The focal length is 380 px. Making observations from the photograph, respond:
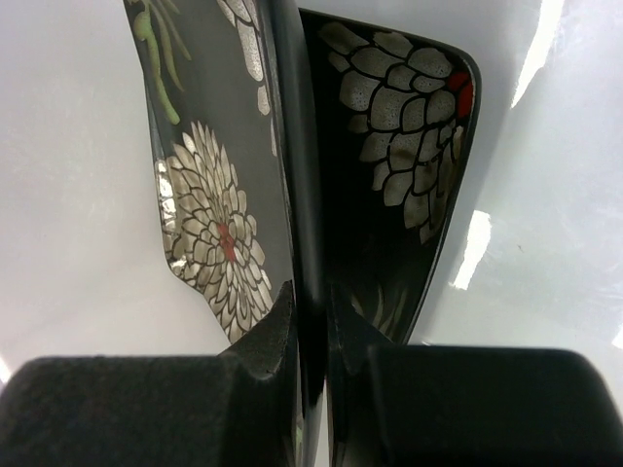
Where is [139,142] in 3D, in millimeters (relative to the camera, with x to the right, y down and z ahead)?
(-116, -62, 251)

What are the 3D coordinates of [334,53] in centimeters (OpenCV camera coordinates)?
(0.7, -6.7, 14.0)

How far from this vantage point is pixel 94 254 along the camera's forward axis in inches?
9.97

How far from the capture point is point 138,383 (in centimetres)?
3.4

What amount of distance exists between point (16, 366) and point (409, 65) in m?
0.273

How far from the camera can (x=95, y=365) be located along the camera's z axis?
35mm

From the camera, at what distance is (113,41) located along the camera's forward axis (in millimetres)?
217

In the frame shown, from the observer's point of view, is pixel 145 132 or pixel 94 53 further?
pixel 145 132

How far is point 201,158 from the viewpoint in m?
0.216

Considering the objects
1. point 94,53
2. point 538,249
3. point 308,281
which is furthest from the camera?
point 94,53

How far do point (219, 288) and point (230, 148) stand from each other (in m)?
0.104

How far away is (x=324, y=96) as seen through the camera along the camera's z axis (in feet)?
0.472

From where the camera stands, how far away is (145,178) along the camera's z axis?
26.2 centimetres

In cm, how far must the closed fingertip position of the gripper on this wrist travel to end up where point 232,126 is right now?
8.7

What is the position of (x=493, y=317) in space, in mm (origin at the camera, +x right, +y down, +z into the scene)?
(86, 40, 185)

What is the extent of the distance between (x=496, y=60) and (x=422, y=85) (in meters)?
0.030

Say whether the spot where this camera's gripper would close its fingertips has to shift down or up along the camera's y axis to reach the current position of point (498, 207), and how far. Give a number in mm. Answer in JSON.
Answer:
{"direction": "up", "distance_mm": 36}

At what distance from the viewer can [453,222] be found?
179mm

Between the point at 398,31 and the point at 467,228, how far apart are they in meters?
0.089

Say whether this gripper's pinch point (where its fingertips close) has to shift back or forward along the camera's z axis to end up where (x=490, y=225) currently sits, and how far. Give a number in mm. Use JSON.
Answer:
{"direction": "forward", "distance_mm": 21}

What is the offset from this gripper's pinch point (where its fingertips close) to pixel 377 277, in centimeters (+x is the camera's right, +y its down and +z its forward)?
(3.0, -0.4, 2.6)

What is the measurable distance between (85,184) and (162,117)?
0.207 feet

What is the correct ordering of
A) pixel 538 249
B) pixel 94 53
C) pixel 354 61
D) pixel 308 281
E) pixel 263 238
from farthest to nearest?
pixel 94 53 → pixel 263 238 → pixel 538 249 → pixel 354 61 → pixel 308 281

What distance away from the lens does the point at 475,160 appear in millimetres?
162

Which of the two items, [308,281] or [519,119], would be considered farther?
[519,119]

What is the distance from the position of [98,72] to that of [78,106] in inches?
0.90

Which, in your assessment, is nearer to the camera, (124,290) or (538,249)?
(538,249)
